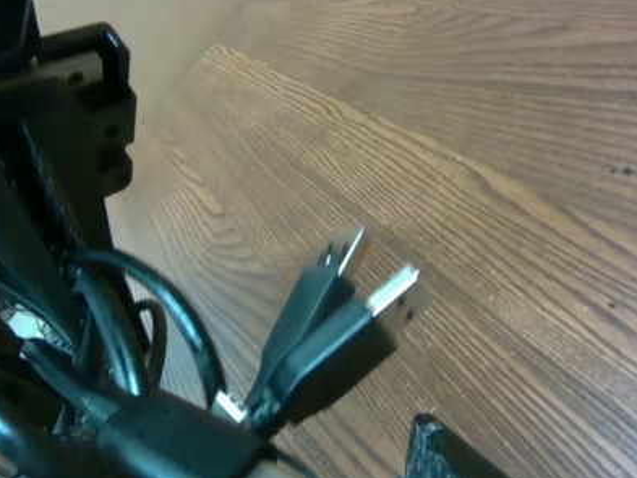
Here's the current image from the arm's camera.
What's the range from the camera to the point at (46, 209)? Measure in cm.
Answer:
14.7 cm
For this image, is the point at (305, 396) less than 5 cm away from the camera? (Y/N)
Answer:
N
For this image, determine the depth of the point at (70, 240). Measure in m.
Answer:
0.145 m
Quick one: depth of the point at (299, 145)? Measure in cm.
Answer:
52.6 cm
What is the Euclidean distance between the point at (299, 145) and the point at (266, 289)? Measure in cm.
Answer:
16.8 cm
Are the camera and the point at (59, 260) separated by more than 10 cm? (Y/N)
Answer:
Y
